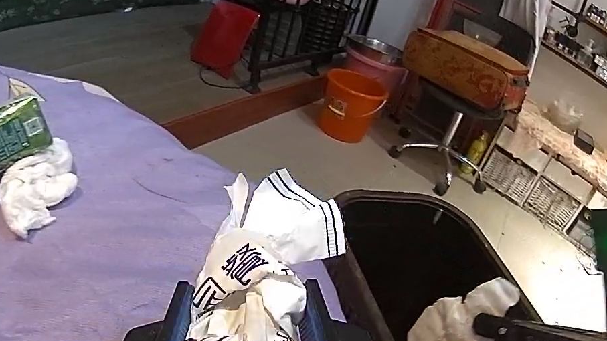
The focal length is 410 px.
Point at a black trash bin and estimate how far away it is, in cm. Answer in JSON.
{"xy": [413, 252], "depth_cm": 49.5}
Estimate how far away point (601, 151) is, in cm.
150.3
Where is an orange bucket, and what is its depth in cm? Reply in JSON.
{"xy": [354, 101], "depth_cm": 168.0}
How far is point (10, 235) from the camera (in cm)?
26.0
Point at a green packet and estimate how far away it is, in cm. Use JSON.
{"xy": [12, 131], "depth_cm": 27.1}
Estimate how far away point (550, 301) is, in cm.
120.5
